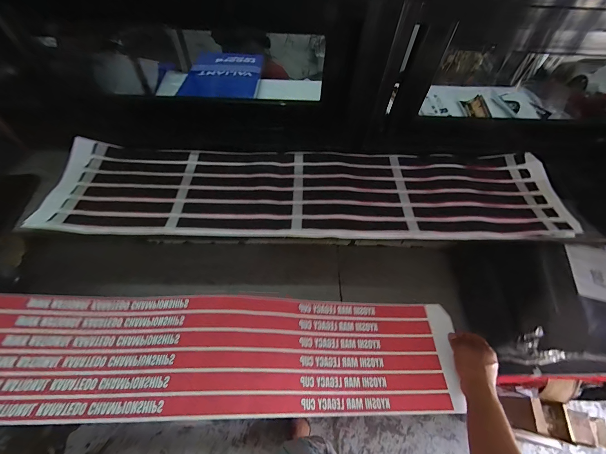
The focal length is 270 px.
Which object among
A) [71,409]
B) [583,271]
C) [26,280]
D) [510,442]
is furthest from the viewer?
[26,280]

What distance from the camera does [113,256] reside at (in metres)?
0.771

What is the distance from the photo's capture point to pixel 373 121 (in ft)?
1.759

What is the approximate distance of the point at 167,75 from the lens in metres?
0.710

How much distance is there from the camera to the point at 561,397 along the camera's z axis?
0.902 meters

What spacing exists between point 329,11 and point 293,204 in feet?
1.028

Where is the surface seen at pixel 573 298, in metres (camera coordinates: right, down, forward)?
(0.477, 0.126, 0.476)

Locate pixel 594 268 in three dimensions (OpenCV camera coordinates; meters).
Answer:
(0.549, 0.078, 0.506)

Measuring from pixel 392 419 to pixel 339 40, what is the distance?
1.465 meters

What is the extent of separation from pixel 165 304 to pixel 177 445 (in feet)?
3.357

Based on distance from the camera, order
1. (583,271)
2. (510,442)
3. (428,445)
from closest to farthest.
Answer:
(510,442)
(583,271)
(428,445)

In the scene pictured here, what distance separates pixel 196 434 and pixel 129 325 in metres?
0.980

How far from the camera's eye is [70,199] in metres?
0.506

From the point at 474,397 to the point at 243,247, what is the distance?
598 millimetres

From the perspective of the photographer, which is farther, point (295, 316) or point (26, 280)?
point (26, 280)

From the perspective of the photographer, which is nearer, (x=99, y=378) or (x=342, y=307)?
(x=99, y=378)

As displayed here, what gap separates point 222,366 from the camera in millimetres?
492

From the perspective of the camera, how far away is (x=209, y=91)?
65.6 cm

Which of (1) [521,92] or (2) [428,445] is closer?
(1) [521,92]

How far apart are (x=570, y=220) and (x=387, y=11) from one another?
0.505 metres

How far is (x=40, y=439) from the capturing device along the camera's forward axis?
114.4cm

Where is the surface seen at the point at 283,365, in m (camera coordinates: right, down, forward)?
(-0.036, 0.264, 0.511)

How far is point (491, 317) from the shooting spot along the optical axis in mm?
586
